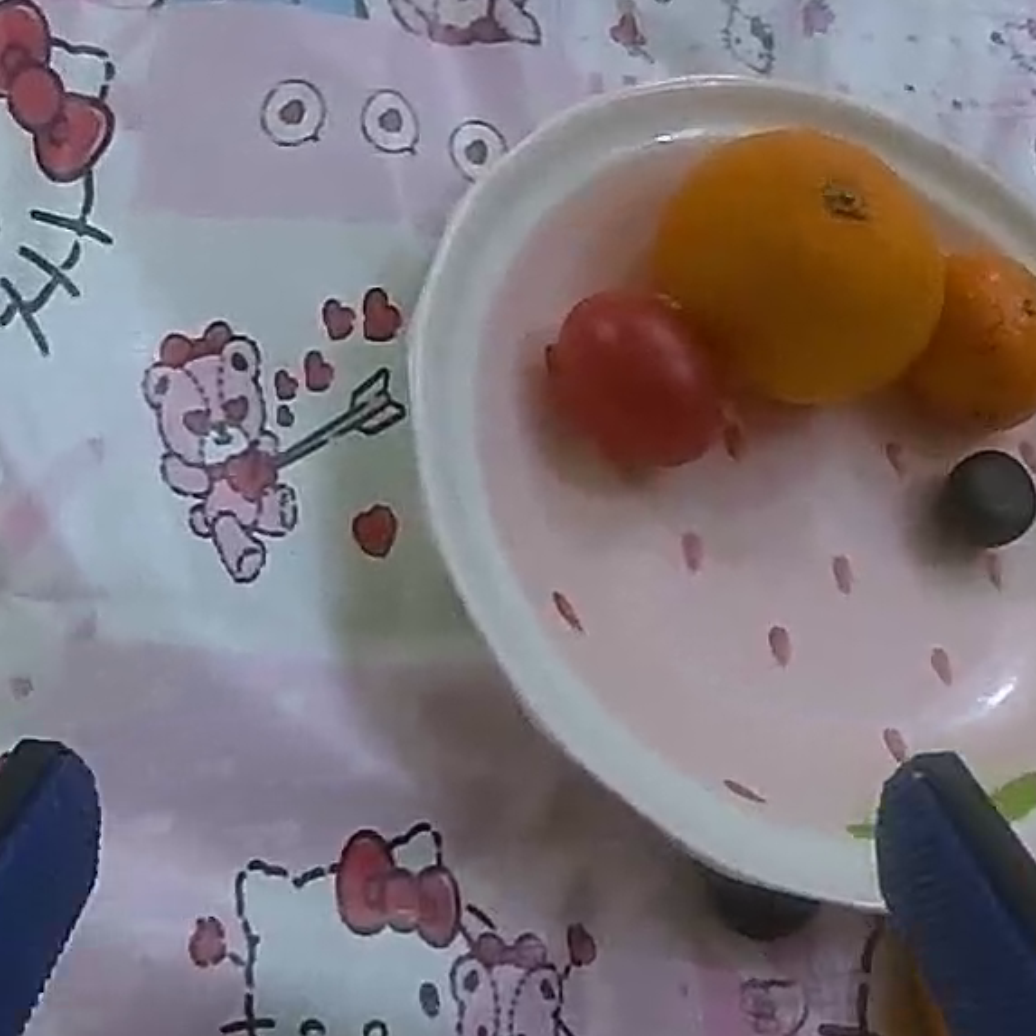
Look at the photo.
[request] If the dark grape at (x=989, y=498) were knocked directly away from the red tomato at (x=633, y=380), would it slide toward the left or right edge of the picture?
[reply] right
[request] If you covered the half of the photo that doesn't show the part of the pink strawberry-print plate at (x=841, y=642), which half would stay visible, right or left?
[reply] right
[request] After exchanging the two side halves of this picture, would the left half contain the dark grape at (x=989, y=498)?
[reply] yes
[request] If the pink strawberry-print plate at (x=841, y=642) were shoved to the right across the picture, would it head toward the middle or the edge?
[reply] the edge
